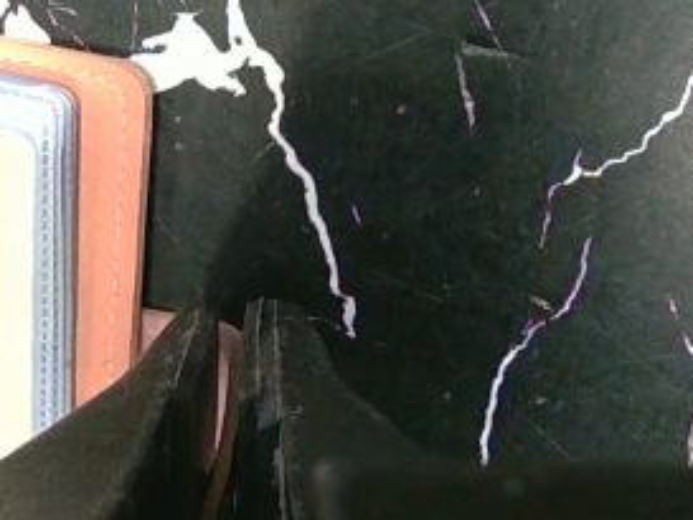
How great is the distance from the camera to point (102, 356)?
15.5 cm

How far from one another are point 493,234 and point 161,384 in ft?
0.177

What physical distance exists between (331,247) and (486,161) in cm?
2.6

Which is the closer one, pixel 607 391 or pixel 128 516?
pixel 128 516

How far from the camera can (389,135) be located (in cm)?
13.5

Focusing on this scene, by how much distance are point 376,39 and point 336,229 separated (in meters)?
0.029

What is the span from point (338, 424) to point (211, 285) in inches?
2.41

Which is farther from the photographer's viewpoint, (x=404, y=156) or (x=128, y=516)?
(x=404, y=156)

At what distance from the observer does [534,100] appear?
12.9 cm

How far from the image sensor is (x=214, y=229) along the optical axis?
5.81 inches

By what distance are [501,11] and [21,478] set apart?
8.0cm

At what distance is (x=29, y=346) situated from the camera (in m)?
0.152

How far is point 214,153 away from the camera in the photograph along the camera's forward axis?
0.466 feet

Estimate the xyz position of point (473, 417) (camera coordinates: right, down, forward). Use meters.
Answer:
(0.019, 0.023, 0.153)

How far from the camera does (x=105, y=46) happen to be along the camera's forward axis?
5.43 inches

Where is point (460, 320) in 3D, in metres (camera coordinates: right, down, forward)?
(0.016, 0.009, 0.146)

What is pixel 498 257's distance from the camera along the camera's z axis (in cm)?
14.0

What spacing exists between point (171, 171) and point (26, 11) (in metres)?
0.031

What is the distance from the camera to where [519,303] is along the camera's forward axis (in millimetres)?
142

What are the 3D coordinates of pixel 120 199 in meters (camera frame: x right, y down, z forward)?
(-0.033, -0.009, 0.145)
